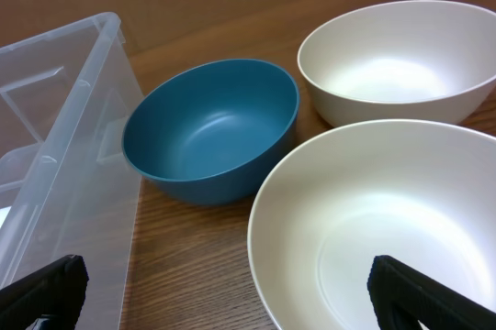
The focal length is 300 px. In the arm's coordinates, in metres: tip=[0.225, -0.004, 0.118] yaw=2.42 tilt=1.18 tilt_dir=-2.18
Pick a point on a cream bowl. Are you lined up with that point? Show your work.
Cream bowl: at (391, 239)
Spot straight below the gripper: below the image
Error right in the image ~ 0.091 m
Error up in the image ~ 0.064 m
Image right, in the arm's axes = (cos(yaw), sin(yaw)) = (cos(2.42), sin(2.42)) = (-0.751, 0.661)
Image up, in the arm's axes = (-sin(yaw), cos(yaw)) = (-0.661, -0.751)
Move = error right * image right + error up * image up = 0.091 * (-0.751, 0.661) + 0.064 * (-0.661, -0.751) = (-0.111, 0.012) m
Target = tip + move = (0.225, -0.004) + (-0.111, 0.012) = (0.114, 0.008) m
Distance to move = sqrt((-0.111)**2 + 0.012**2) = 0.112 m
Lined up (within 0.02 m)? 0.112 >= 0.02, so no
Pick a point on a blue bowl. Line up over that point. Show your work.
Blue bowl: at (212, 129)
Spot straight below the gripper: below the image
Error right in the image ~ -0.047 m
Error up in the image ~ 0.223 m
Image right, in the arm's axes = (cos(yaw), sin(yaw)) = (cos(2.42), sin(2.42)) = (-0.751, 0.661)
Image up, in the arm's axes = (-sin(yaw), cos(yaw)) = (-0.661, -0.751)
Move = error right * image right + error up * image up = -0.047 * (-0.751, 0.661) + 0.223 * (-0.661, -0.751) = (-0.112, -0.199) m
Target = tip + move = (0.225, -0.004) + (-0.112, -0.199) = (0.113, -0.203) m
Distance to move = sqrt((-0.112)**2 + (-0.199)**2) = 0.228 m
Lined up already (within 0.02 m)? 0.228 >= 0.02, so no
